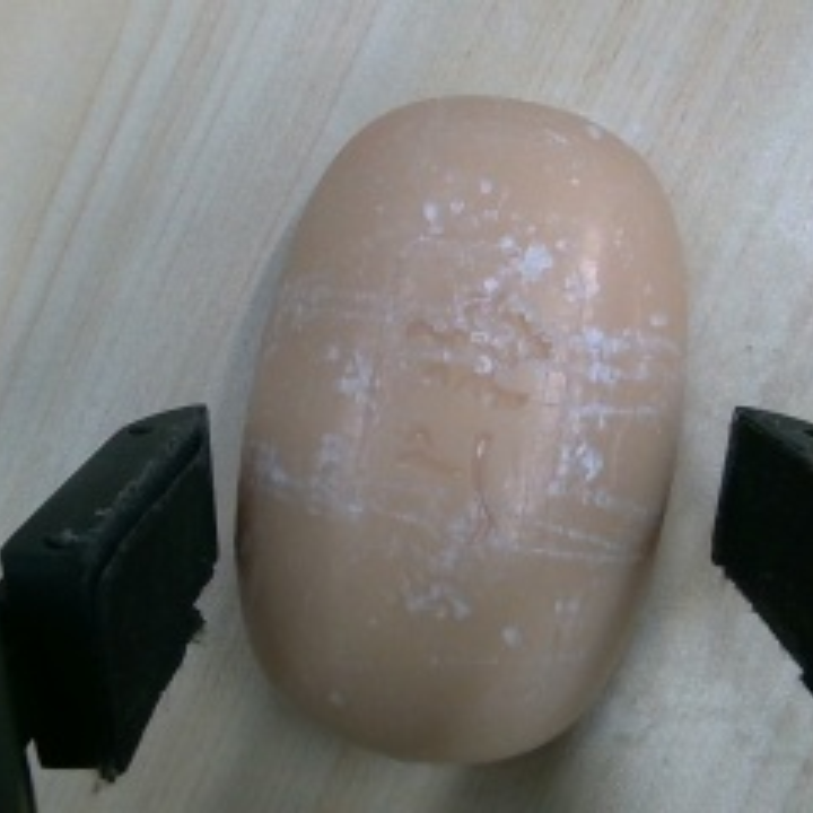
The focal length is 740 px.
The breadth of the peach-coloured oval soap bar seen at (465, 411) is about 5.5 centimetres.
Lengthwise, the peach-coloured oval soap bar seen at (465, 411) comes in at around 8.9 centimetres.
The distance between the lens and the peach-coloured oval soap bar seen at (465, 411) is 9.1 centimetres.
